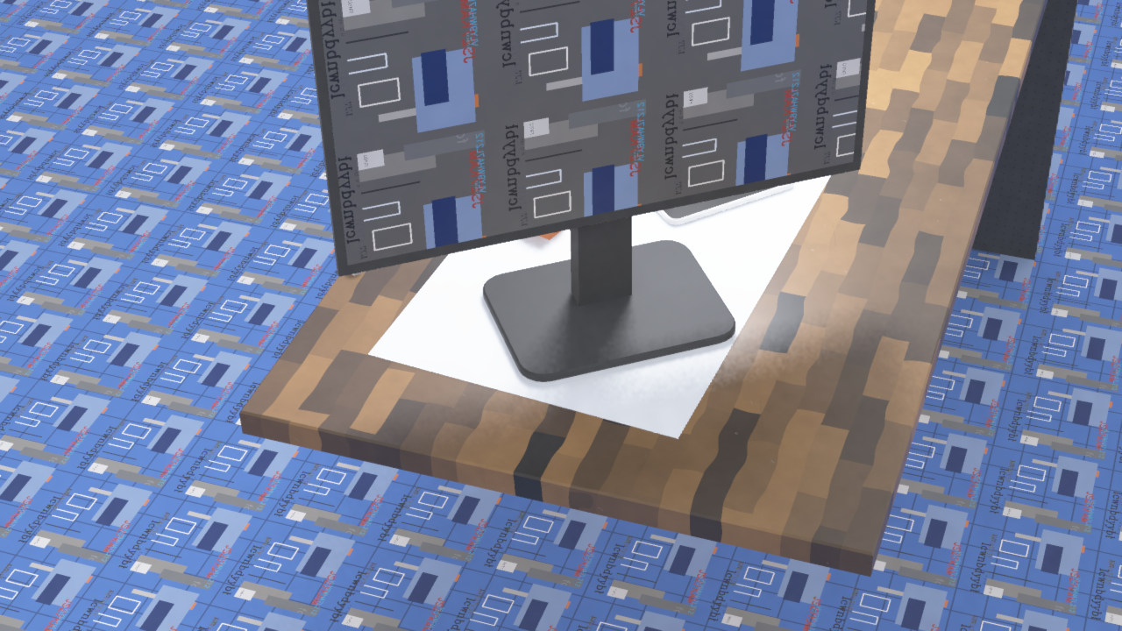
From the lens, the monitor at (578,146) is about 1.76 metres away.
From the camera's viewpoint, the farther of the spot at pixel (877,18) and the spot at pixel (713,209) is the spot at pixel (877,18).
Comparing the spot at pixel (479,230) and the spot at pixel (308,63), the more distant object is the spot at pixel (308,63).
